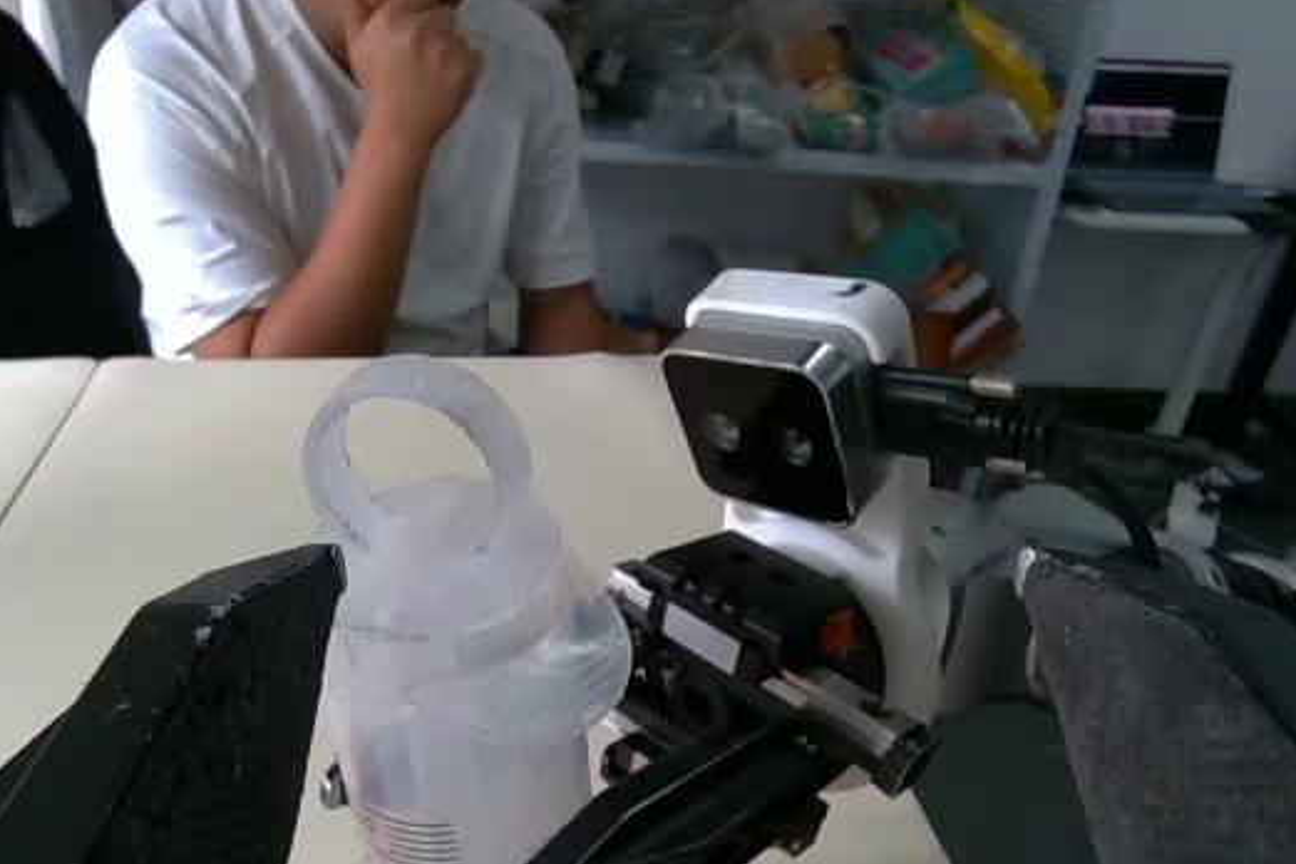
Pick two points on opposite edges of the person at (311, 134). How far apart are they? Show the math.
Real size ≈ 44.2 cm
Endpoints: (93, 134), (582, 134)
Size in the image = 582 - 93 = 489 px
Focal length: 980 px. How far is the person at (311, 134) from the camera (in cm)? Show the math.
Depth = focal length × real size / size in the image = 980 × 44.2 / 489 = 88.6 cm
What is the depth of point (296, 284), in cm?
78.5
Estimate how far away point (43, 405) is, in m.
0.579
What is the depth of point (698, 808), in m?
0.173
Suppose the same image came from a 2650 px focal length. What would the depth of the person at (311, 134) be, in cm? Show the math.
Depth = focal length × real size / size in the image = 2650 × 44.2 / 489 = 239.5 cm
